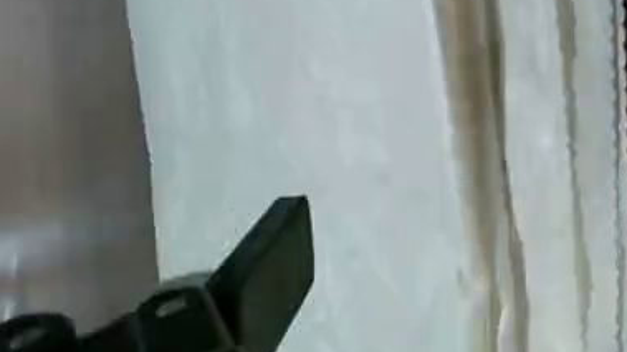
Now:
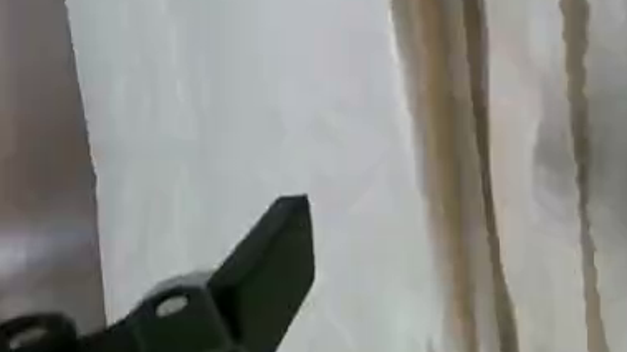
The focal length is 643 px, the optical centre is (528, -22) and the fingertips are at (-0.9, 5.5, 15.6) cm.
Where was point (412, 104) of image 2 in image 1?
[448, 89]
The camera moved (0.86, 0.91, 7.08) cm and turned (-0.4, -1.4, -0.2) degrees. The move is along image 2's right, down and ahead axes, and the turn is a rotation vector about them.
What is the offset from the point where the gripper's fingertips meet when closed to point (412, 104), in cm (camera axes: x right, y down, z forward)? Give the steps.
Match in image 1: (448, 89)
Lens distortion: small
Corrected for the turn = (448, 89) rotated by (0.4, 1.4, 0.2) degrees = (464, 84)
Shift in x = 464 - 412 = 52 px
Pixels from centre = 464 - 528 = -64 px
Depth = (focal length × move right - pixels from centre × move ahead) / shift = (643 × 0.86 - (-64) × 7.08) / 52 = (552.98 - (-453.12)) / 52 = 1006.1 / 52 = 19.3 cm
Right of the camera = (x - centre x) × depth / focal length = (412 - 528) × 19.3 / 643 = -3.5 cm
Down from the camera = (y - centre y) × depth / focal length = (104 - (-22)) × 19.3 / 643 = 3.8 cm
From the fingertips = (right, down, depth) - fingertips = (-3.5, 3.8, 19.3) - (-0.9, 5.5, 15.6) = (-2.6, -1.7, 3.7) cm
Would the fingertips close on that exact spot? no
